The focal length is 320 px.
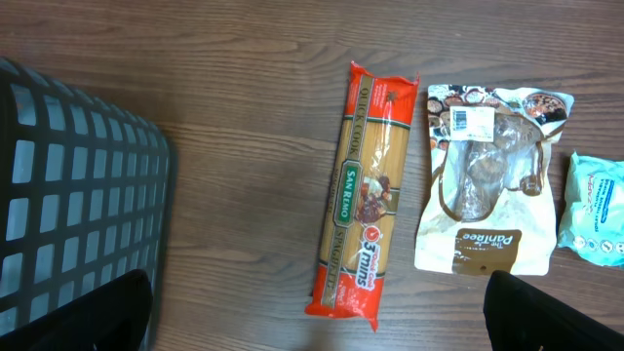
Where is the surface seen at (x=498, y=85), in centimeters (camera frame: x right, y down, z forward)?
(22.8, -11.3, 38.8)

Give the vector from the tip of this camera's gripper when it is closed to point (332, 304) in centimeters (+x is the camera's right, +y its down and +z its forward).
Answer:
(2.4, 11.9, 28.2)

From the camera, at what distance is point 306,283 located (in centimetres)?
41.7

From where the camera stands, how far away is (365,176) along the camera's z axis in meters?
0.368

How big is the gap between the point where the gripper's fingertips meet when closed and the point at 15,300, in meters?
0.222

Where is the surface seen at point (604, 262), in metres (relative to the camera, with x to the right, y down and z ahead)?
(0.321, 0.096, 0.347)

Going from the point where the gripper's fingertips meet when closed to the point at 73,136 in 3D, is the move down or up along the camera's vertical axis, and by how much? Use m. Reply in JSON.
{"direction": "up", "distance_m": 0.063}

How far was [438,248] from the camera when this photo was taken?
1.263 feet

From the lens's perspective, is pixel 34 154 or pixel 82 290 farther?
pixel 82 290

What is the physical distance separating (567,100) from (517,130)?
0.202 feet

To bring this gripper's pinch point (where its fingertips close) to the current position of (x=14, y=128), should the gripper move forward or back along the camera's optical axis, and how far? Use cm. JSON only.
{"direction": "forward", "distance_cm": 8.9}

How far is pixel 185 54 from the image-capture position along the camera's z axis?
16.85 inches

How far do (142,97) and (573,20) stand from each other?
558 mm

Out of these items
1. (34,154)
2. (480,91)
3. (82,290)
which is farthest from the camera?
(480,91)

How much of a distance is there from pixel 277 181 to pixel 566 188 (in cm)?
35.5

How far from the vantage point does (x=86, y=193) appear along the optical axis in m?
0.249

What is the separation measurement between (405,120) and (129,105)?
1.219 ft

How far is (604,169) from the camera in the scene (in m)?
0.360

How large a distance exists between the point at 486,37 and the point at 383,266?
1.012 ft

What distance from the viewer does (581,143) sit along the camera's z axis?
379 mm

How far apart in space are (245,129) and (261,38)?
12.2cm

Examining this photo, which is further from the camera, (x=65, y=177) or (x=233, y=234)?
(x=233, y=234)

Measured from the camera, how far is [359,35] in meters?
0.404

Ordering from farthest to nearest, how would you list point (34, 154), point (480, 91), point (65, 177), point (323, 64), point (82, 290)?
1. point (323, 64)
2. point (480, 91)
3. point (82, 290)
4. point (65, 177)
5. point (34, 154)

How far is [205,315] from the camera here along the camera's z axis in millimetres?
433

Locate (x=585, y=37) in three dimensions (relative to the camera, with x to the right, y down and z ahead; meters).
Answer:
(0.326, -0.167, 0.376)
